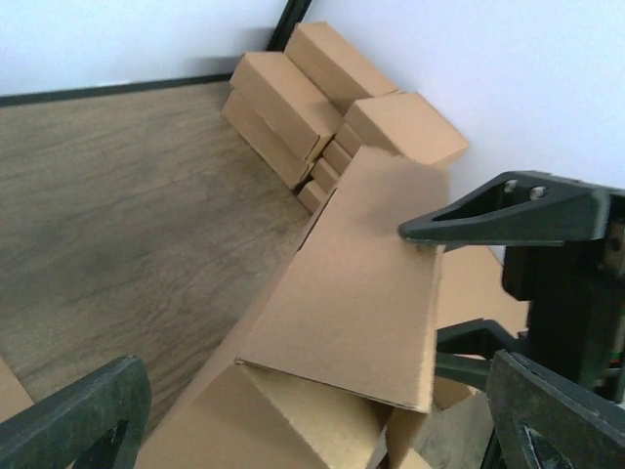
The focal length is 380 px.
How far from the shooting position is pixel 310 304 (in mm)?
156

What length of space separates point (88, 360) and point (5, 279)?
0.106 m

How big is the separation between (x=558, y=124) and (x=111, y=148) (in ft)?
2.088

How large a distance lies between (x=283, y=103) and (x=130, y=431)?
0.532m

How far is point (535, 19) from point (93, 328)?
684 mm

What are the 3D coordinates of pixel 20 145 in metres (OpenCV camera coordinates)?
(-0.335, -0.105, 0.427)

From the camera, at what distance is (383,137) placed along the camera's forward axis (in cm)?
51.5

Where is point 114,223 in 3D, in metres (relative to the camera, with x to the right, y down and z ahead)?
(-0.227, -0.017, 0.428)

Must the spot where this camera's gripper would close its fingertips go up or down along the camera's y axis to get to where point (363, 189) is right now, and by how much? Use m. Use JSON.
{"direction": "up", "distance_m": 0.063}

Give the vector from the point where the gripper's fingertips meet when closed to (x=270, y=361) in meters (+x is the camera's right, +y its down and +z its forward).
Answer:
(-0.017, 0.009, 0.042)

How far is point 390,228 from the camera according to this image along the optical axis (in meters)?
0.195

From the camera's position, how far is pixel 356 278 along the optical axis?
0.549ft

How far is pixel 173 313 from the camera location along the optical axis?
1.321ft

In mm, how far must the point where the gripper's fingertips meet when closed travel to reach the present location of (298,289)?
67

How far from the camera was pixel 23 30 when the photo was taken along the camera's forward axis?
17.10 inches

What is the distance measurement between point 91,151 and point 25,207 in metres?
0.110

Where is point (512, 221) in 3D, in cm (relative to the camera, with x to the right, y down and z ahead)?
(8.3, -0.7, 16.2)

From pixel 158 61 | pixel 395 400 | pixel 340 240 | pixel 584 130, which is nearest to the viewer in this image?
pixel 395 400

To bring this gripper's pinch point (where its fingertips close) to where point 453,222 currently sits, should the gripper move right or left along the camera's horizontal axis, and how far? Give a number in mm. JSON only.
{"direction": "right", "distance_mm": 61}

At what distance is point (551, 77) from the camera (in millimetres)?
557

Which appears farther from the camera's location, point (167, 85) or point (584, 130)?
point (167, 85)

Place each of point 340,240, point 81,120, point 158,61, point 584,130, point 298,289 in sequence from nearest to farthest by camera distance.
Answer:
point 298,289 → point 340,240 → point 81,120 → point 584,130 → point 158,61

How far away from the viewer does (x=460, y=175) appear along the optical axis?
2.237 ft

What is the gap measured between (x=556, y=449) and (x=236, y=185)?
20.71 inches

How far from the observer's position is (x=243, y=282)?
1.531 feet

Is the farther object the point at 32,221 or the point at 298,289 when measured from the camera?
the point at 32,221
